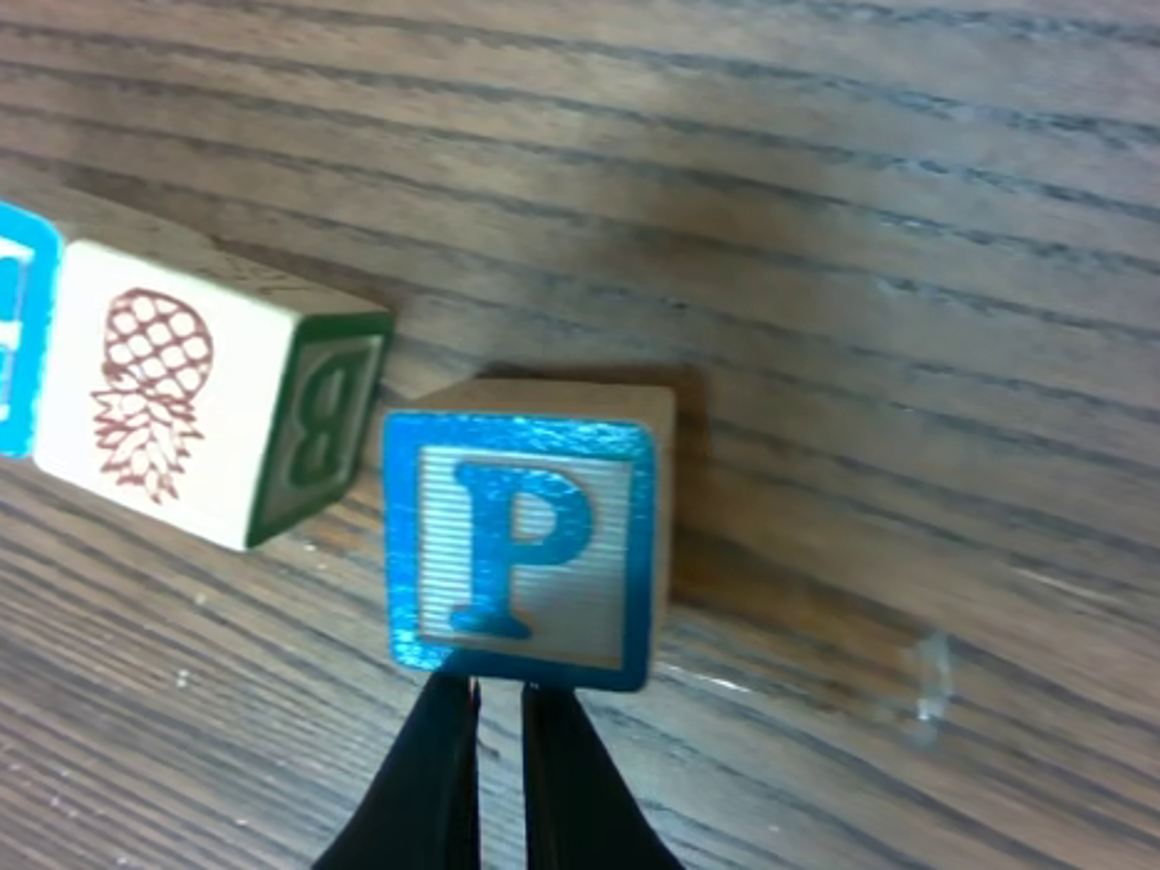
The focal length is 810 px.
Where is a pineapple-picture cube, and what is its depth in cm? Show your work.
Position in the image: (211, 373)
Edges: (47, 356), (363, 433)
Size in the image = √((363 - 47)² + (433 - 356)²) = 325 px
Actual size ≈ 4.0 cm
Distance = focal length × actual size / size in the image = 810 × 4.0 / 325 = 10.0 cm
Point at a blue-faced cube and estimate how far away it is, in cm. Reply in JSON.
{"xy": [524, 459], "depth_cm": 8.3}
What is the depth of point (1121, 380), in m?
0.10
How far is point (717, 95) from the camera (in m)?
0.10
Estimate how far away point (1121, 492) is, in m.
0.10
